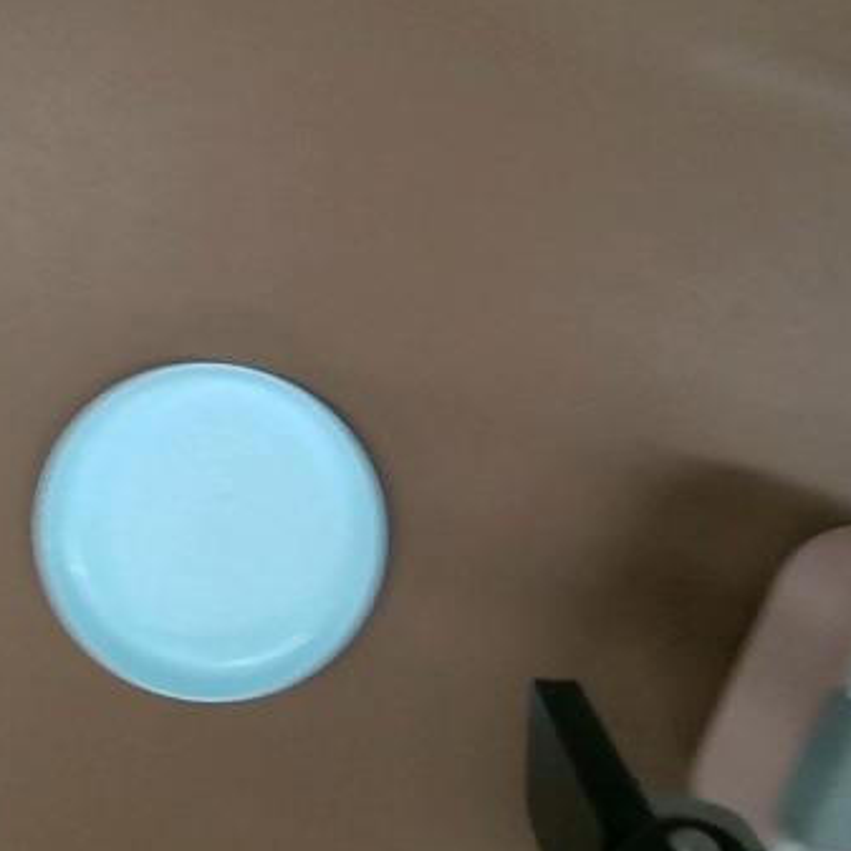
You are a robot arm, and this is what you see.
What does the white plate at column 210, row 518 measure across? around 0.190 m
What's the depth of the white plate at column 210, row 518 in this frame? around 0.538 m
